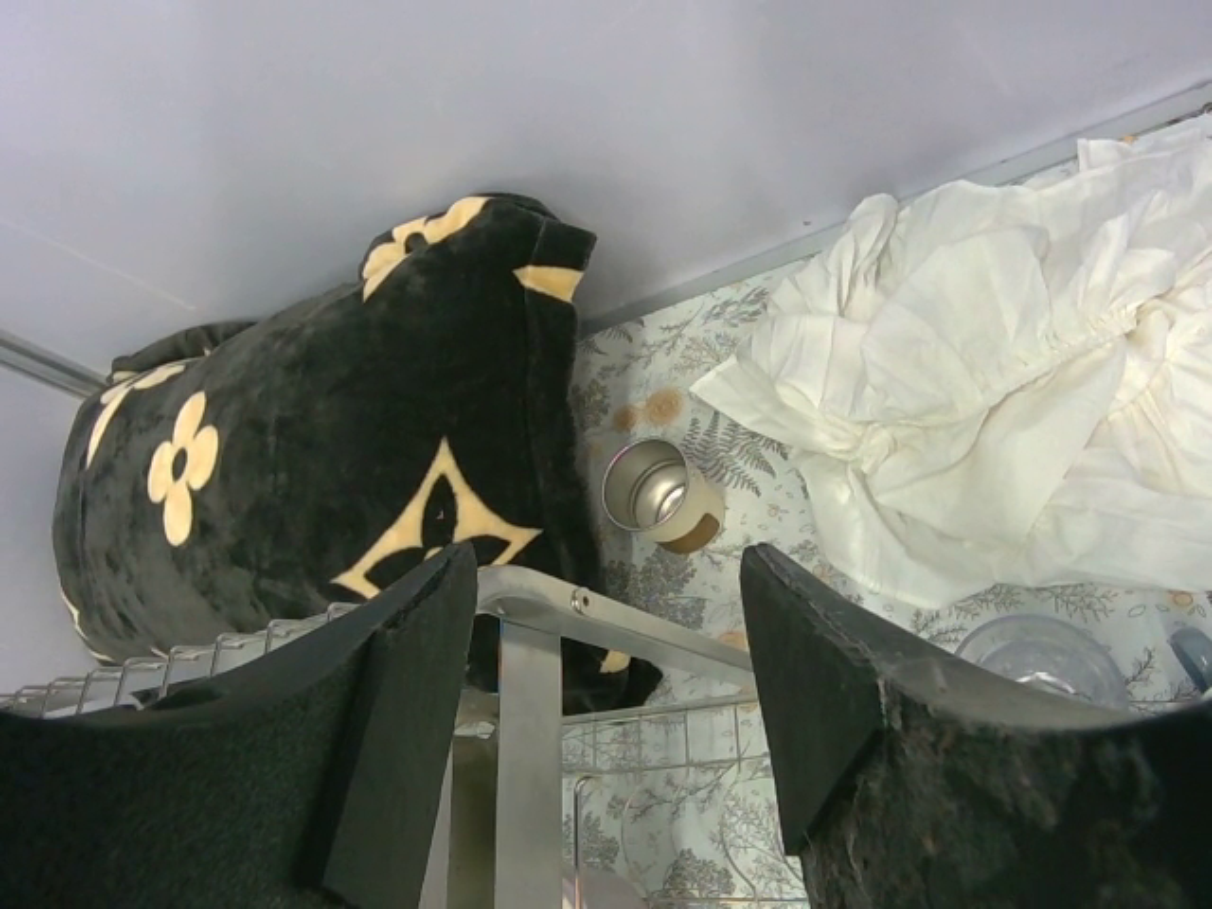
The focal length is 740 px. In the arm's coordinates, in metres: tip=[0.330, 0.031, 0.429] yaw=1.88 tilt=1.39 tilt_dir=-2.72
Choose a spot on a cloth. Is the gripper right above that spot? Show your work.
Cloth: at (981, 374)
Where the gripper would land: (960, 755)
Error right in the image ≈ 0.071 m
Error up in the image ≈ 0.219 m
Image right, in the arm's axes = (cos(yaw), sin(yaw)) = (cos(1.88), sin(1.88)) = (-0.304, 0.953)
Image up, in the arm's axes = (-sin(yaw), cos(yaw)) = (-0.953, -0.304)
Move = error right × image right + error up × image up = 0.071 × (-0.304, 0.953) + 0.219 × (-0.953, -0.304) = (-0.230, 0.001) m
Target = tip + move = (0.330, 0.031) + (-0.230, 0.001) = (0.100, 0.032) m
Distance to move = √((-0.230)² + 0.001²) = 0.230 m
Lined up (within 0.02 m)? 0.230 ≥ 0.02, so no
